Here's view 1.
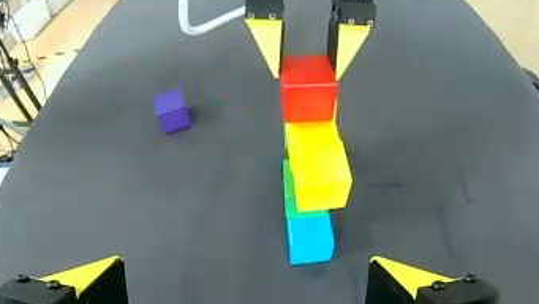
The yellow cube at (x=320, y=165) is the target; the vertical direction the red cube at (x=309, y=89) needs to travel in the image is down.
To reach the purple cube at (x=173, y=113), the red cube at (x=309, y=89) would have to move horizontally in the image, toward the left.
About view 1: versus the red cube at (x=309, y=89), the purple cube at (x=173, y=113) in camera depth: farther
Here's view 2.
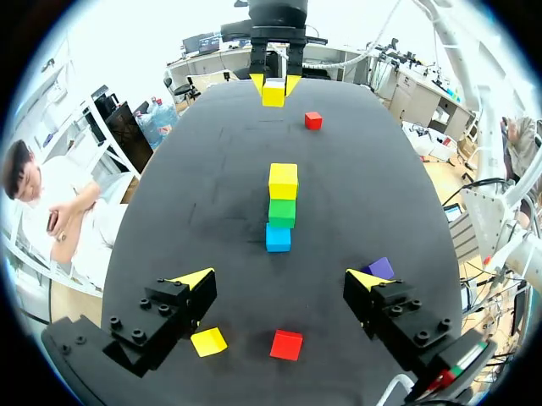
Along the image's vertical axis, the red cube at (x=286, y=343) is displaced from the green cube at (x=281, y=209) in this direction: down.
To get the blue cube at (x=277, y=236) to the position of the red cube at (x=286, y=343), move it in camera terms 0.4 in to the right, 4.4 in down and 2.6 in back.
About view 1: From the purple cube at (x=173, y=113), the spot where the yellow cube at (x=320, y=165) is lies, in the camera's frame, 4.7 in to the right, 1.7 in down and 5.4 in back.
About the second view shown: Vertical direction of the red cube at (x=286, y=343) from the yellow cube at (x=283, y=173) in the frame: down
